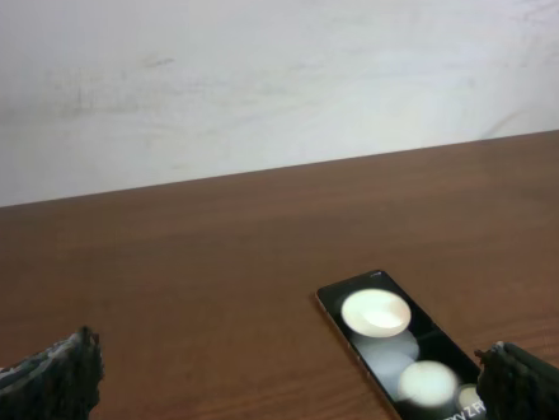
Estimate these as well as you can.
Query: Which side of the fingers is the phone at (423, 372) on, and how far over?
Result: 0.087 meters to the right
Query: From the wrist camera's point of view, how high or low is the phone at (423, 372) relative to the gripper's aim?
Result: 0.151 meters down
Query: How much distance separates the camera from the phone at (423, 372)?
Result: 0.287 meters
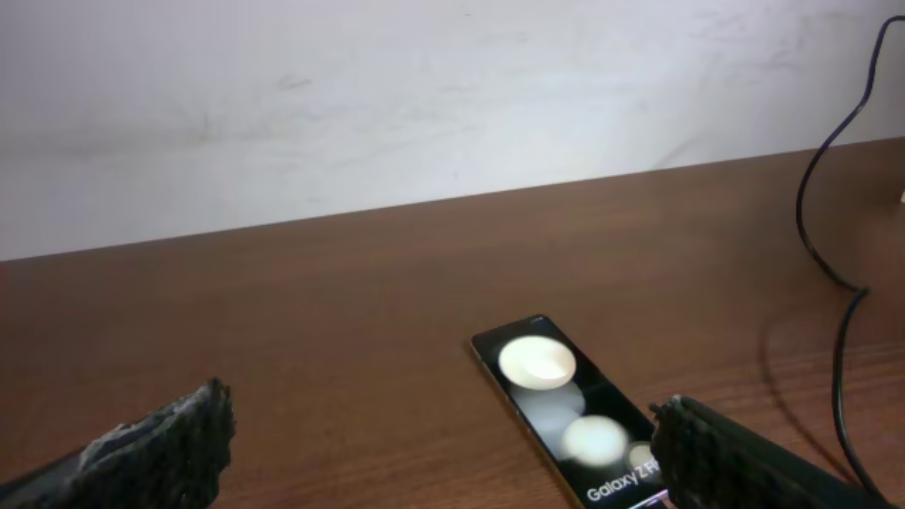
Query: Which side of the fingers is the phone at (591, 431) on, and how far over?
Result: 0.086 meters to the right
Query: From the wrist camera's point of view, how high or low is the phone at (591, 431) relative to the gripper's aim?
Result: 0.151 meters down
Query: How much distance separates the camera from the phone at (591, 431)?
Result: 0.284 meters
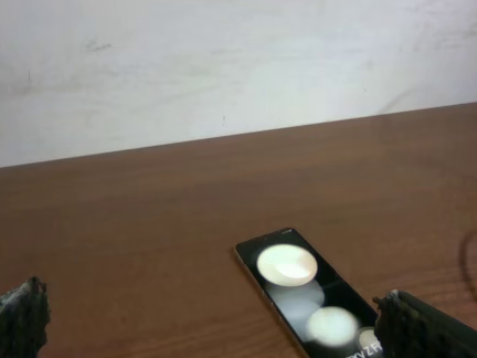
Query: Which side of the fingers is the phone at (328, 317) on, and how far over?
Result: 0.087 meters to the right
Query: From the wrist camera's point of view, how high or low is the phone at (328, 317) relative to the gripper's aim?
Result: 0.151 meters down
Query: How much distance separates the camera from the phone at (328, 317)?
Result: 0.286 meters
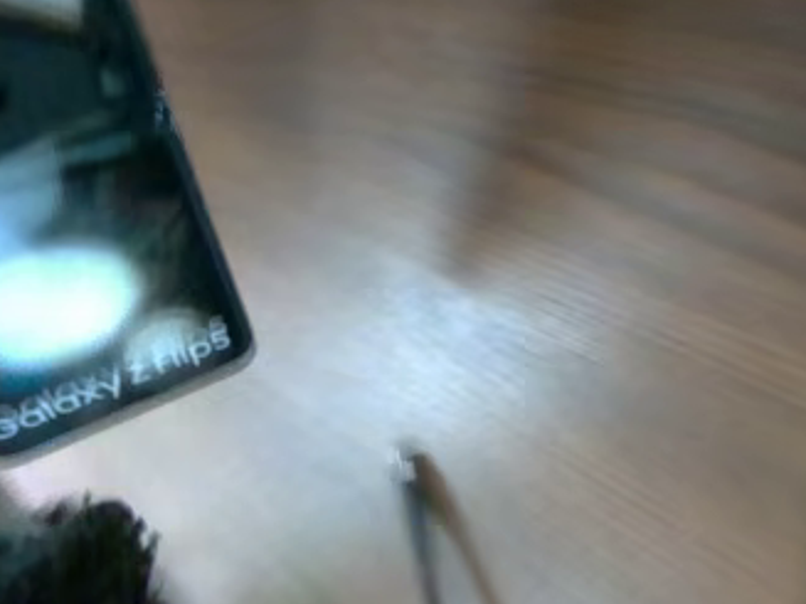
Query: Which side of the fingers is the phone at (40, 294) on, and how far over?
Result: 0.105 meters to the left
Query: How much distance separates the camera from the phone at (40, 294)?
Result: 0.175 meters
